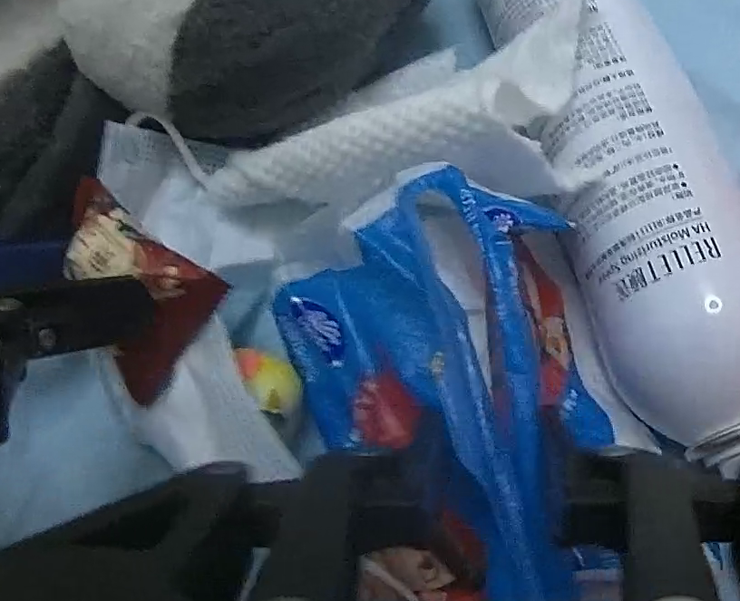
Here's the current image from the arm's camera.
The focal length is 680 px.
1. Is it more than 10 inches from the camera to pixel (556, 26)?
Nope.
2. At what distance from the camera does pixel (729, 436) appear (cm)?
In this image, the depth of pixel (729, 436) is roughly 15 centimeters.
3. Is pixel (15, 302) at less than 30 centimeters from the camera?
Yep.
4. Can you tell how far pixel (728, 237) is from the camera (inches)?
The distance from the camera to pixel (728, 237) is 6 inches.
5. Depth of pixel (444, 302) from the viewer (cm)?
Along the camera's viewing axis, pixel (444, 302) is 16 centimeters out.
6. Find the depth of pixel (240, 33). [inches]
The distance from the camera to pixel (240, 33) is 8 inches.
